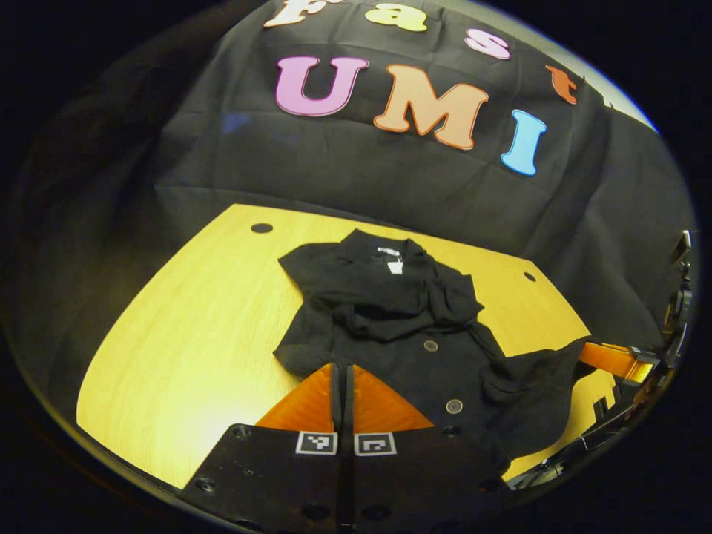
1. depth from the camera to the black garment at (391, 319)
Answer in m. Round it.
0.31 m.
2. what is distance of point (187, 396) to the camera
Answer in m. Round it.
0.17 m.
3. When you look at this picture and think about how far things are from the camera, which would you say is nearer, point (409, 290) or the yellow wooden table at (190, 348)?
The yellow wooden table at (190, 348).
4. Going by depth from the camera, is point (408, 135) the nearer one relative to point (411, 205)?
Yes.
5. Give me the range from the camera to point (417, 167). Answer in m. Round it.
0.67 m.
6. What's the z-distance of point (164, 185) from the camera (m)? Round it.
0.62 m.
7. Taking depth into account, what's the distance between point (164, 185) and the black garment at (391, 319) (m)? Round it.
0.95 m.
